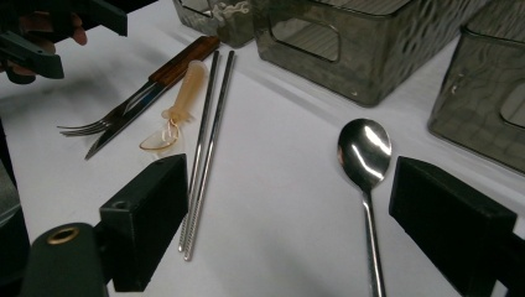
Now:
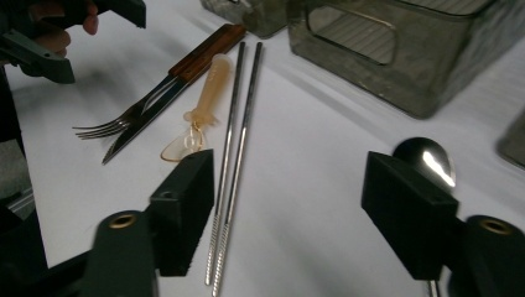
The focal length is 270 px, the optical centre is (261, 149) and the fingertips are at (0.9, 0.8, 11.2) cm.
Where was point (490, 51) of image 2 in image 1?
[421, 50]
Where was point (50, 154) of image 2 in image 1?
[36, 152]
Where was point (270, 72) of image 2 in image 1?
[241, 75]
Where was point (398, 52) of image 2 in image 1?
[341, 50]
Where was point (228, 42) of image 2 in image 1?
[203, 51]
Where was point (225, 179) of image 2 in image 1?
[198, 164]
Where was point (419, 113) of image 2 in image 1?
[365, 102]
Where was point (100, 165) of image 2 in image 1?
[83, 160]
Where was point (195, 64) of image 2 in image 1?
[172, 71]
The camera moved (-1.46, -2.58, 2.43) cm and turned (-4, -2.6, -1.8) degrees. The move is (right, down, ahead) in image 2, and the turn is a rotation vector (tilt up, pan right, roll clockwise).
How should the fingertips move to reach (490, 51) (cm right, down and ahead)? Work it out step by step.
In image 1: (421, 50)
Lens distortion: small
Corrected for the turn = (421, 50) rotated by (4, 2.6, 1.8) degrees = (447, 30)
Shift in x = 447 - 490 = -43 px
Pixels from centre = 447 - 261 = 186 px
Depth = (focal length * move right - pixels from centre * move ahead) / shift = (270 * (-1.46) - 186 * 2.43) / (-43) = (-394.2 - 451.98) / (-43) = -846.18 / (-43) = 19.7 cm
Right of the camera ~ 16.9 cm
Down from the camera ~ -7.3 cm
Offset = (right, down, depth) - fingertips = (16.9, -7.3, 19.7) - (0.9, 0.8, 11.2) = (16.0, -8.1, 8.5) cm
Between the fingers? no
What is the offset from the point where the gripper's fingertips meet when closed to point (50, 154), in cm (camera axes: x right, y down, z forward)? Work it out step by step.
In image 1: (36, 152)
Lens distortion: small
Corrected for the turn = (36, 152) rotated by (4, 2.6, 1.8) degrees = (56, 127)
Shift in y = 127 - 154 = -27 px
Pixels from centre = 127 - 149 = -22 px
Depth = (focal length * move down - pixels from centre * move ahead) / shift = (270 * (-2.58) - (-22) * 2.43) / (-27) = (-696.6 - (-53.46)) / (-27) = -643.14 / (-27) = 23.8 cm
Right of the camera ~ -18.9 cm
Down from the camera ~ 0.4 cm
Offset = (right, down, depth) - fingertips = (-18.9, 0.4, 23.8) - (0.9, 0.8, 11.2) = (-19.8, -0.4, 12.6) cm
Between the fingers? no
